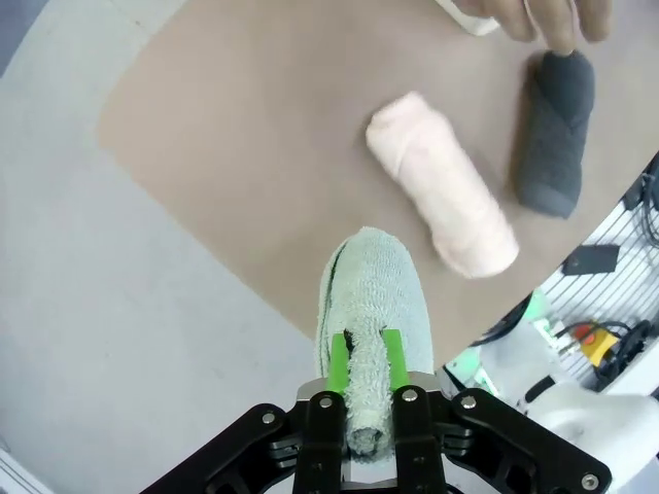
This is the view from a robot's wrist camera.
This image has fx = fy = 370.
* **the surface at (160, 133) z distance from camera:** 408 mm.
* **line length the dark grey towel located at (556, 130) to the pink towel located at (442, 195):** 161 mm.
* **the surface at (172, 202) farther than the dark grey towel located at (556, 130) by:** 91 mm.
